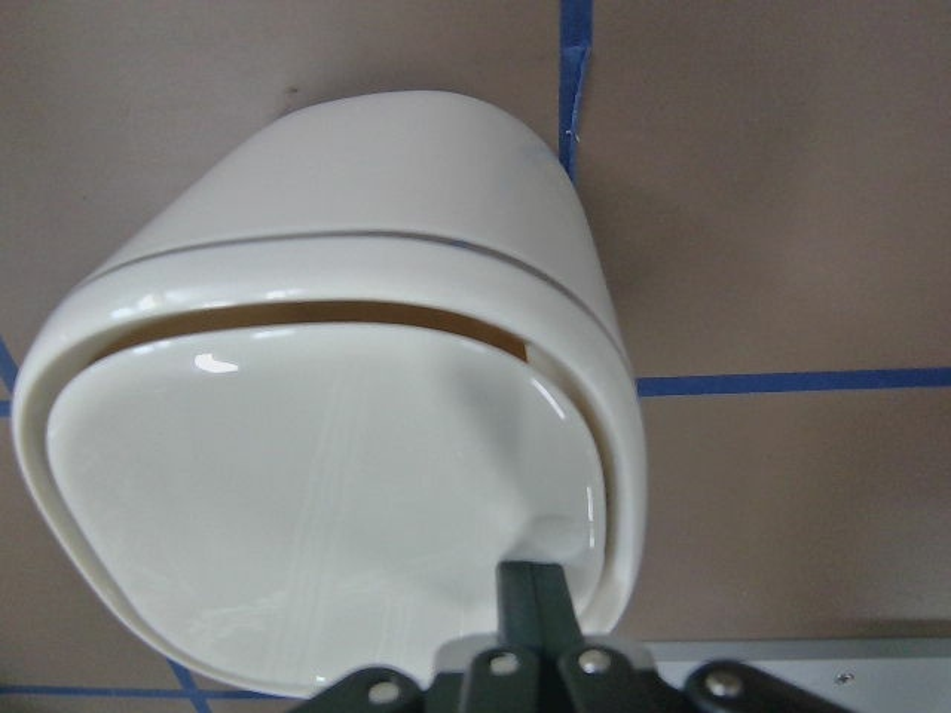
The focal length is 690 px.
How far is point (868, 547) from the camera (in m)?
0.342
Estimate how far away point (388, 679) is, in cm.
10.5
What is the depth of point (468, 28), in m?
0.210
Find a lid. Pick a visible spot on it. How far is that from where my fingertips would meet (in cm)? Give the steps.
Where the fingertips would meet: at (530, 610), depth: about 16.0 cm
Lid: at (299, 498), depth: about 13.2 cm
Forward = object depth - fingertip depth = 13.2 - 16.0 = -2.8 cm
Right of the fingertips: about -4.6 cm
Down from the fingertips: about -3.2 cm
Total distance = sqrt(forward^2 + right^2 + down^2) = sqrt((-2.8)^2 + (-4.6)^2 + (-3.2)^2) = 6.3 cm
